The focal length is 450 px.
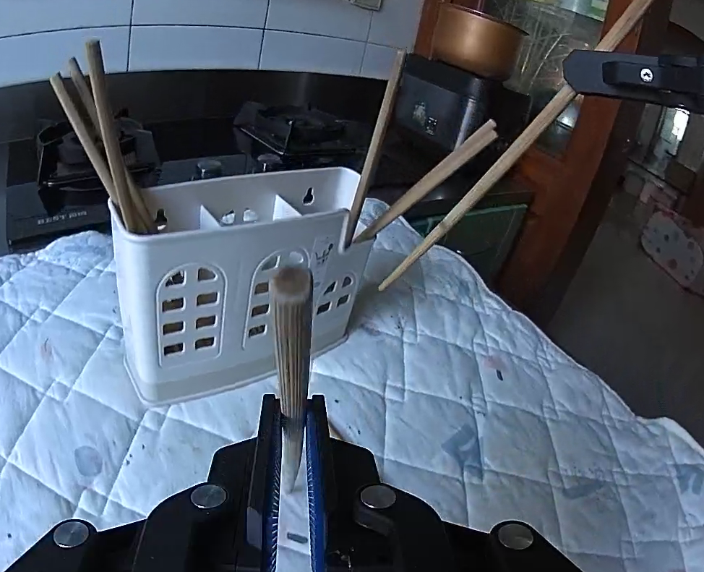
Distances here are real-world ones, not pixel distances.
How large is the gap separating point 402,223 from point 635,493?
463mm

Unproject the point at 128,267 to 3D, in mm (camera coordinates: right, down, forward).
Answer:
(-127, -11, 231)

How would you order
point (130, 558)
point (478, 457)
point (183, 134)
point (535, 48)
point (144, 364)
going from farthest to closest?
point (535, 48) → point (183, 134) → point (478, 457) → point (144, 364) → point (130, 558)

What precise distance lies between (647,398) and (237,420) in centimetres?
227.7

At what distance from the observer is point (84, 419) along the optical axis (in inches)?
10.37

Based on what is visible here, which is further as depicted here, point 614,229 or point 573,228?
point 614,229

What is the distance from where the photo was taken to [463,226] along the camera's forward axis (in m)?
0.930

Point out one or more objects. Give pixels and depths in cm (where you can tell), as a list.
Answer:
- chopstick [293,335]
- white utensil holder [219,291]: 26.7 cm
- quilted cloth [2,407]: 24.3 cm

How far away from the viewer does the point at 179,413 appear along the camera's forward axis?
0.967ft

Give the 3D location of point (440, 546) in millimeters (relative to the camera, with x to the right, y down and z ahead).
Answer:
(16, 44, 66)

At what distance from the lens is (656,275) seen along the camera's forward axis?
10.477 feet

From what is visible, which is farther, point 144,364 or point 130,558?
point 144,364

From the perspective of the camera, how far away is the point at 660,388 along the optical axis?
194.7cm

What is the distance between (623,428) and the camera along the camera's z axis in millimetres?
387

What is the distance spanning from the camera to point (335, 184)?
36.1 cm

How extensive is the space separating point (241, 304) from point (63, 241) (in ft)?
0.915

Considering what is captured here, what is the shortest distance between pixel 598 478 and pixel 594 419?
3.02 inches

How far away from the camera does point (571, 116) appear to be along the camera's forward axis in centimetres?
101.6
